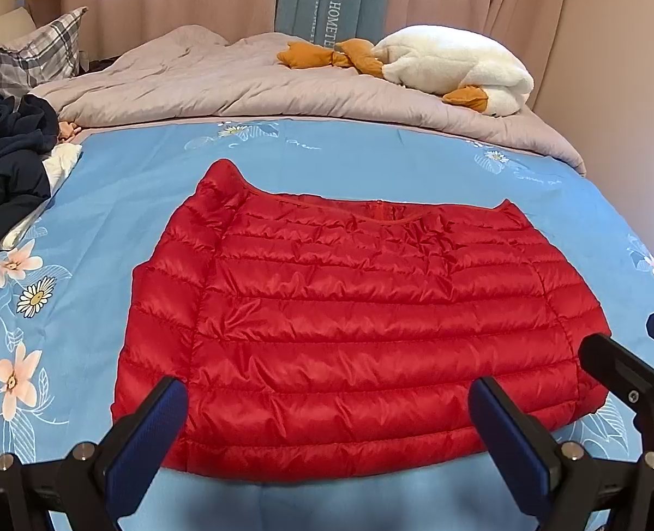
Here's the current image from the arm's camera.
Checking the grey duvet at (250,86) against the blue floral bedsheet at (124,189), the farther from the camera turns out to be the grey duvet.
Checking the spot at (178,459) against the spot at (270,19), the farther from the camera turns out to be the spot at (270,19).
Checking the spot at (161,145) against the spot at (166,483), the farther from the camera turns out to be the spot at (161,145).
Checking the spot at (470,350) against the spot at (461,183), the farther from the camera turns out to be the spot at (461,183).
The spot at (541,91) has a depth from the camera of 49.7 inches.
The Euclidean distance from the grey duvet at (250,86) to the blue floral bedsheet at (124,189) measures 15.5 inches.
